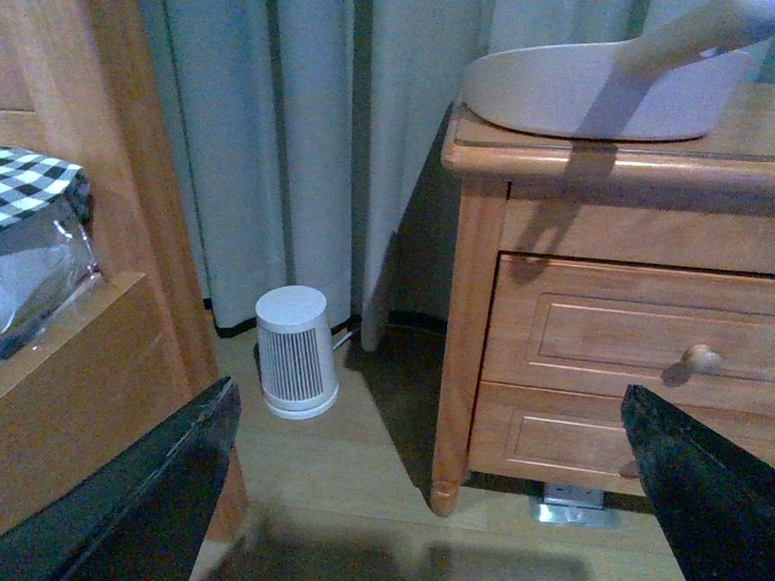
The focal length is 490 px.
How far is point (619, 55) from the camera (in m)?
0.328
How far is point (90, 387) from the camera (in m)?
0.346
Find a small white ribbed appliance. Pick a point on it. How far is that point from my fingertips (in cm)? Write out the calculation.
Where the fingertips would meet: pixel (429, 399), depth ≈ 10.2 cm
Small white ribbed appliance: pixel (297, 351), depth ≈ 76.5 cm
Forward = object depth - fingertip depth = 76.5 - 10.2 = 66.3 cm
Right of the fingertips ≈ -15.1 cm
Down from the fingertips ≈ 6.4 cm
Distance = sqrt(forward^2 + right^2 + down^2) = sqrt(66.3^2 + (-15.1)^2 + 6.4^2) = 68.3 cm
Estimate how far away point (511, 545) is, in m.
0.612
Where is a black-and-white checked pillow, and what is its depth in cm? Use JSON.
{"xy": [38, 180], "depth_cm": 33.2}
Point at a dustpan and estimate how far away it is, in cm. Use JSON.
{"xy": [593, 92], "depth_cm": 34.8}
